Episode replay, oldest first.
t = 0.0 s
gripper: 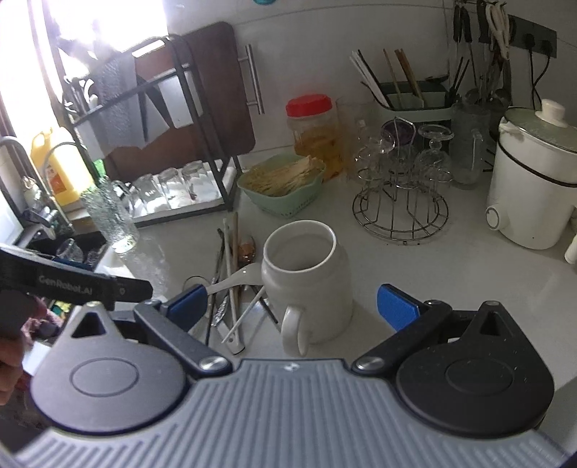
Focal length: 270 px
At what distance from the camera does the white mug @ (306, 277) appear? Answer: 22.0 centimetres
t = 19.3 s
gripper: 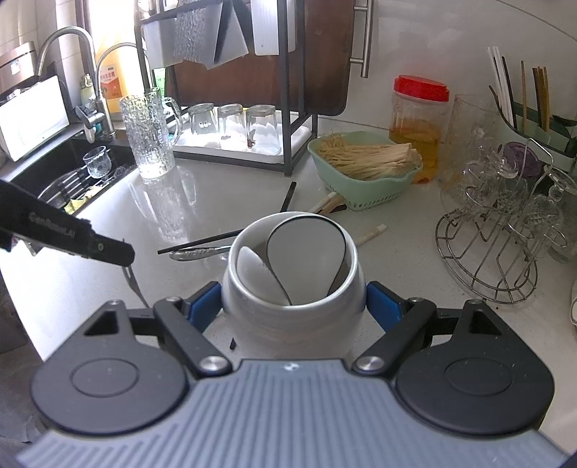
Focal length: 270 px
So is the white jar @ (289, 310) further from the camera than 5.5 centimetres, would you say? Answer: yes
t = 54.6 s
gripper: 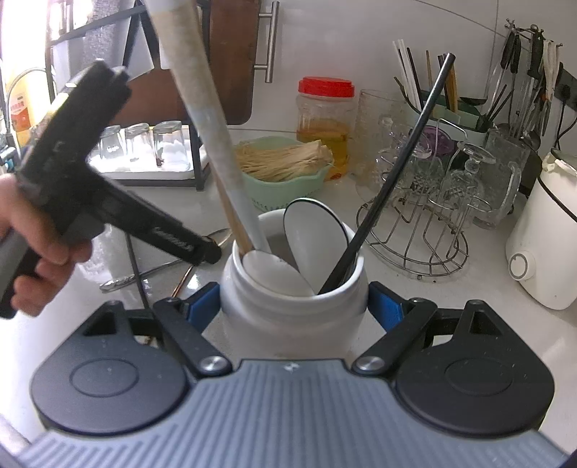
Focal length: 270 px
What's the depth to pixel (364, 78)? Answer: 42.9 centimetres
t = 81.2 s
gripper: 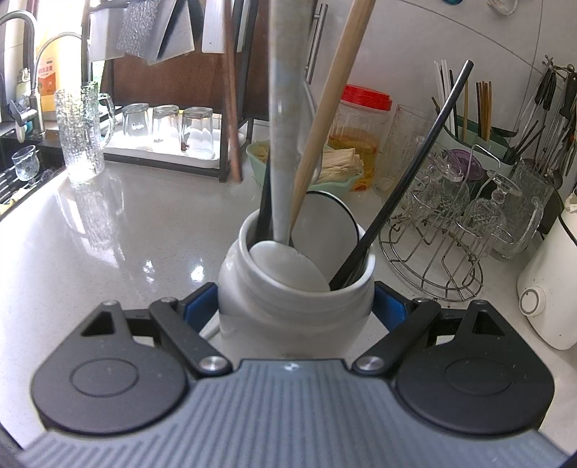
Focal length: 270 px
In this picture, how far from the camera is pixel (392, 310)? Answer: 9.8 centimetres
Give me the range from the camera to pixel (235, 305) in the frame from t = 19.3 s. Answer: 10.7 centimetres
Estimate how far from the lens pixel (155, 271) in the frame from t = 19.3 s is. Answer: 28.3 centimetres
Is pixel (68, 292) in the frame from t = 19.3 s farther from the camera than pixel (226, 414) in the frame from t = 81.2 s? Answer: yes
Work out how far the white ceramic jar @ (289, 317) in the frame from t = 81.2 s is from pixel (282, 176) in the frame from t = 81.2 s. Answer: 5.1 centimetres
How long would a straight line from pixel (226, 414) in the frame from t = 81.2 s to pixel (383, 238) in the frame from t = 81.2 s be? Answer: 33.7 centimetres
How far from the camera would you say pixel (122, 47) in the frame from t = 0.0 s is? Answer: 32.7 centimetres
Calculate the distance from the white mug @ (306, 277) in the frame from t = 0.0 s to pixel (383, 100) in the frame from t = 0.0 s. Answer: 38.7 centimetres
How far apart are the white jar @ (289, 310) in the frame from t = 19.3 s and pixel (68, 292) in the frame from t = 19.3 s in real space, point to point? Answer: 33.6 centimetres
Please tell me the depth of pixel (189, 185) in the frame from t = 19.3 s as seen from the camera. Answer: 42.1 centimetres
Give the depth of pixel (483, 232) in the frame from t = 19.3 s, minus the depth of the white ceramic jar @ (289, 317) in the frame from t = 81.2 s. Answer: 21.7 centimetres
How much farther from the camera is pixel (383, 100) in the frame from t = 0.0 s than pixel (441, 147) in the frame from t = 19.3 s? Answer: 6.0 centimetres
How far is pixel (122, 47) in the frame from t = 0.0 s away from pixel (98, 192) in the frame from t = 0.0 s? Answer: 28.6 centimetres
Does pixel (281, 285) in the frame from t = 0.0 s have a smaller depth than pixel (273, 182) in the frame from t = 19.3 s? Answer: yes
